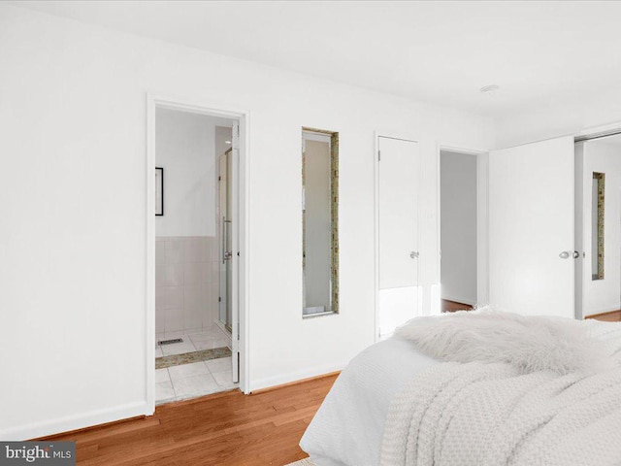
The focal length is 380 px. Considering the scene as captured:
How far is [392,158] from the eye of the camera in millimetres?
3604

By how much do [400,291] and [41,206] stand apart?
116 inches

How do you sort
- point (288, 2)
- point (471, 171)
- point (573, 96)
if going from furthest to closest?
point (471, 171) → point (573, 96) → point (288, 2)

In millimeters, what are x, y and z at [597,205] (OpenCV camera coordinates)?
(2691, -260, 3549)

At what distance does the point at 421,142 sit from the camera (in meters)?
3.79

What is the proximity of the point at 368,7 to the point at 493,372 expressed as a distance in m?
2.03

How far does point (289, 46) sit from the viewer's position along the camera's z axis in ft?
8.79

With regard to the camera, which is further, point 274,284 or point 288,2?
point 274,284

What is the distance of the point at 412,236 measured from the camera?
3.74 meters

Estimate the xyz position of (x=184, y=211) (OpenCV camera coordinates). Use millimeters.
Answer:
(-1471, -255, 4426)

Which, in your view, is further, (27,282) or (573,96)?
(573,96)

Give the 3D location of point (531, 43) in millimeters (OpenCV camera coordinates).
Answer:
(1522, -1308, 2607)

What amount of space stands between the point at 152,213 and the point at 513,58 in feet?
9.42

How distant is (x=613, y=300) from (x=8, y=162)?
4.88m

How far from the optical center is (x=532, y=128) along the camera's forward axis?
402cm

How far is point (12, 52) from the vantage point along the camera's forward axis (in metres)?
2.20

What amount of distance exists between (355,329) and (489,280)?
73.6 inches

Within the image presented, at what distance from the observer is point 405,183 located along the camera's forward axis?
3689 mm

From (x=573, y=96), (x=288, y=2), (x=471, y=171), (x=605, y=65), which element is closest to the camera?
(x=288, y=2)

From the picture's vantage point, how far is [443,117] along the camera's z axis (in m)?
3.94

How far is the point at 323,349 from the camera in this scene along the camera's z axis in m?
3.28

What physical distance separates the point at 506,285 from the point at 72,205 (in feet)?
13.4

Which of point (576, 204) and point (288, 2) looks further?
point (576, 204)
